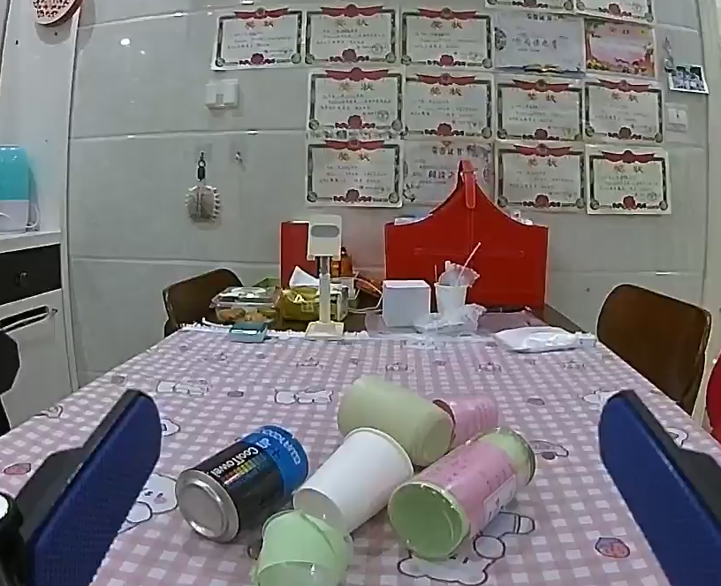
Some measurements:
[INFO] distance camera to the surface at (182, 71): 1.51 m
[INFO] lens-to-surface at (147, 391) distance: 0.72 m
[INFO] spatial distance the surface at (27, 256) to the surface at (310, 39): 1.08 m
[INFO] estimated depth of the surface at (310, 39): 1.47 m
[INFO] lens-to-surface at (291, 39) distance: 1.47 m
